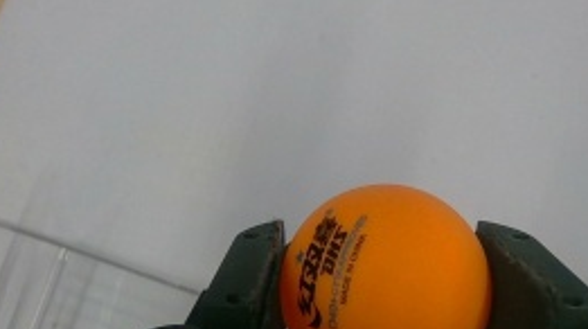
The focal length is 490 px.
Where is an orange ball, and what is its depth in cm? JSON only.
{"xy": [386, 276], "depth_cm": 7.2}
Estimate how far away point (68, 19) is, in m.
0.345
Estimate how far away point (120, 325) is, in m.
0.294
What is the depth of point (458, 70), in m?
0.283
